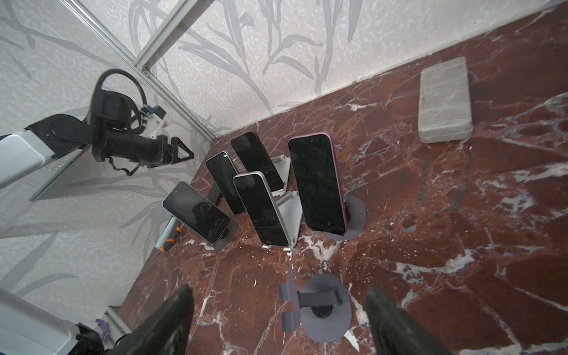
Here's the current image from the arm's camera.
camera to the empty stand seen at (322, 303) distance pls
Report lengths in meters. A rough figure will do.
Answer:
0.28 meters
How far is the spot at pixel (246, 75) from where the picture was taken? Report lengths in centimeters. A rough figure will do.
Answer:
70 centimeters
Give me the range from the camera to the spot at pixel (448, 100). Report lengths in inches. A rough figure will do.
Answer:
13 inches
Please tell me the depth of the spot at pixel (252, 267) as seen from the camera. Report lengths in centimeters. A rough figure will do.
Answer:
41 centimeters
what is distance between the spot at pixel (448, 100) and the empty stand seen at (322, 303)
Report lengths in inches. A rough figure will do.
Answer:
14 inches
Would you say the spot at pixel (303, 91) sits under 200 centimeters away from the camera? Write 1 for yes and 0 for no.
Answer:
1
